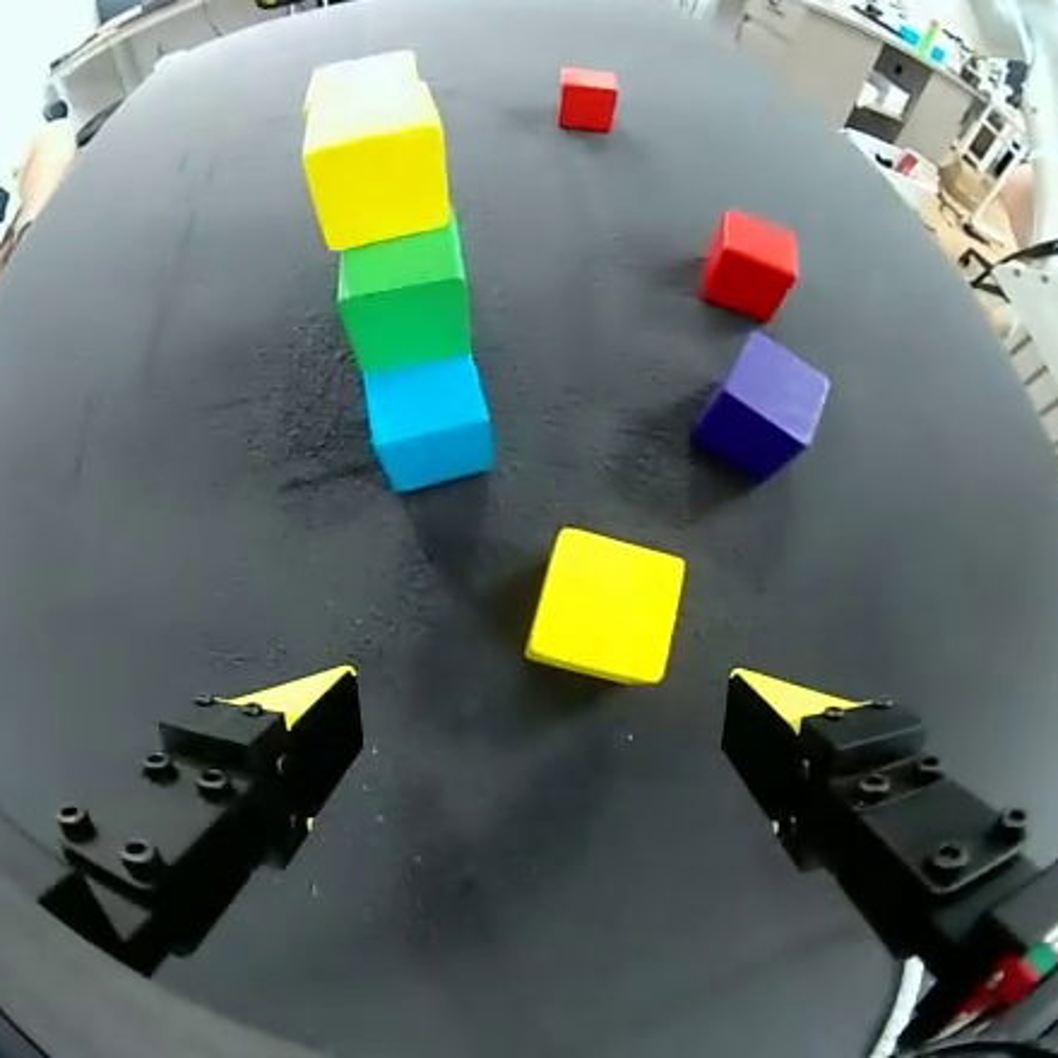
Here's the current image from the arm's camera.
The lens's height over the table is 14.2 cm.
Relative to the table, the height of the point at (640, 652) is 2.9 cm.
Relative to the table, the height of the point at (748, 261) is 2.7 cm.
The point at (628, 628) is 3.0 cm above the table.
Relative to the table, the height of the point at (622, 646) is 2.9 cm.
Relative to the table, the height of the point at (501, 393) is 0.0 cm.
